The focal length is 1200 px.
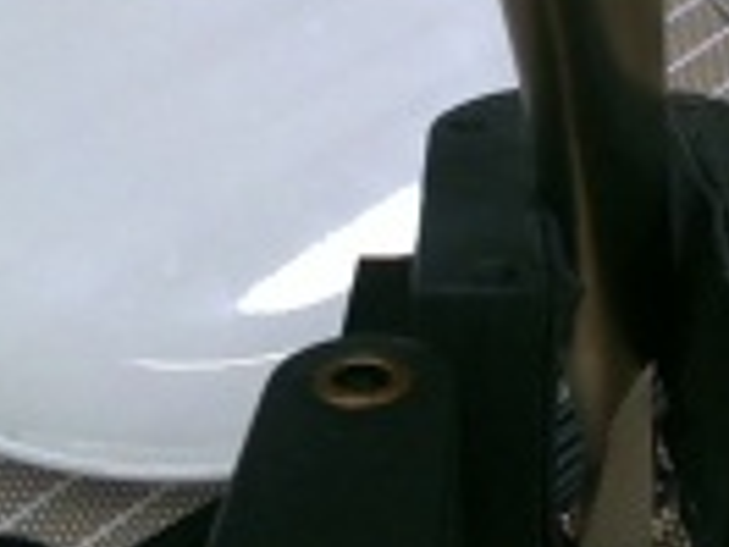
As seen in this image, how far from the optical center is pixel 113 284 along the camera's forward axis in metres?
0.266

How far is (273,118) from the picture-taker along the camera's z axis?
0.944 ft

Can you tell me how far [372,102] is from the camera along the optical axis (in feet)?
0.953

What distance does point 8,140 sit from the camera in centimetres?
28.3

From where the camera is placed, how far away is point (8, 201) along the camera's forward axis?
0.905 ft

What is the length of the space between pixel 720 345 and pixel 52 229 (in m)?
0.213

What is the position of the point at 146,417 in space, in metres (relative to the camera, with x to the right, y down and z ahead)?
(-0.042, 0.027, 0.246)

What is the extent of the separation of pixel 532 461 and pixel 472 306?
11 millimetres

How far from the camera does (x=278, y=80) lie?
0.963ft

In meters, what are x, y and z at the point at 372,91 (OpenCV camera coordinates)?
(0.003, -0.045, 0.292)

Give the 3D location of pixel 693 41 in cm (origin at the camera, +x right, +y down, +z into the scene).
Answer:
(8.8, -6.2, 31.0)

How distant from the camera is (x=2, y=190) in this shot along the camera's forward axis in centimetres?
27.7

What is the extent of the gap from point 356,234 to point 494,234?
0.189 m

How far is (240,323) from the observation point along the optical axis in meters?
0.262

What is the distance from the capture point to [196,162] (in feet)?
0.924
